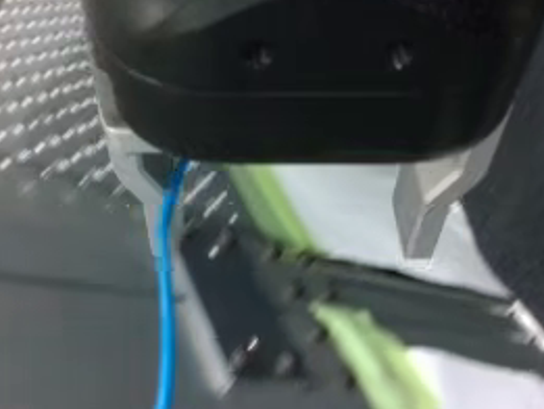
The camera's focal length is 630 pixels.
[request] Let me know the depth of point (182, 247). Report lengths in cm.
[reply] 31.5 centimeters
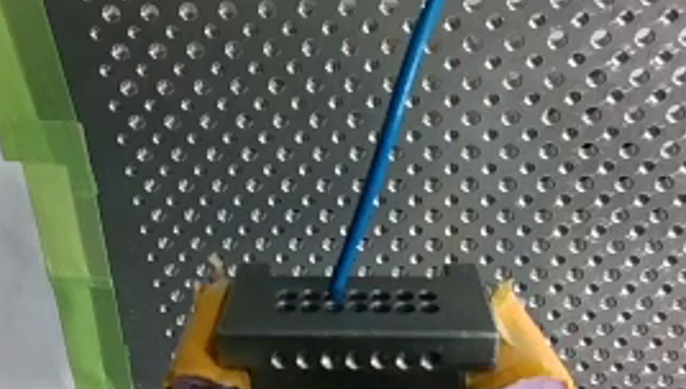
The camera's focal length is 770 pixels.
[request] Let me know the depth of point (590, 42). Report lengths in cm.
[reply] 37.1 centimeters
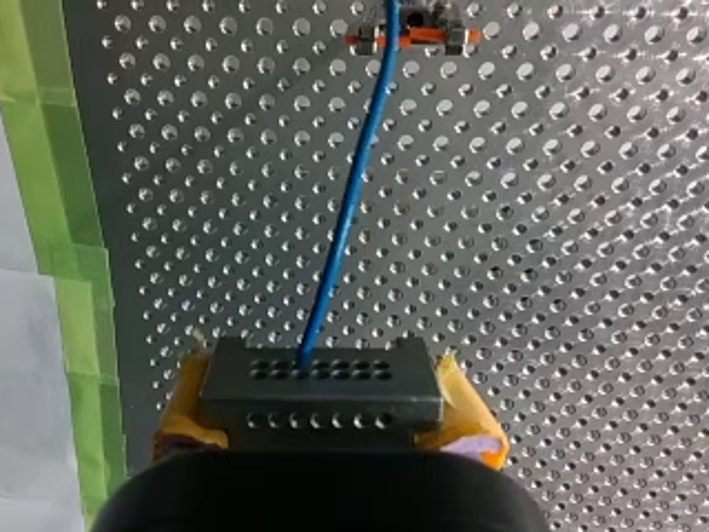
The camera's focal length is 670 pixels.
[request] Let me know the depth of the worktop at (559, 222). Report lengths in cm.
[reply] 40.0 centimeters
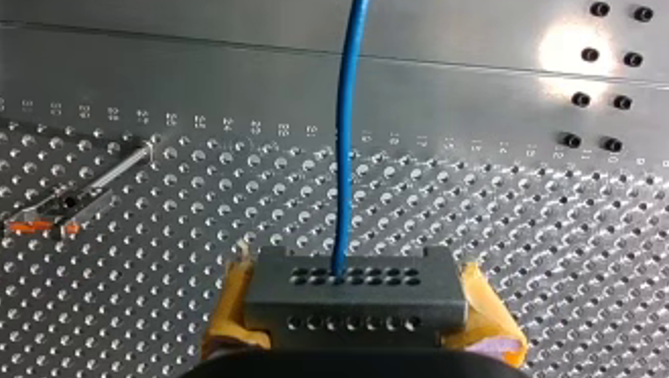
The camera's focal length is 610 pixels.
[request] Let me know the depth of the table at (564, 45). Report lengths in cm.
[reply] 42.0 centimeters
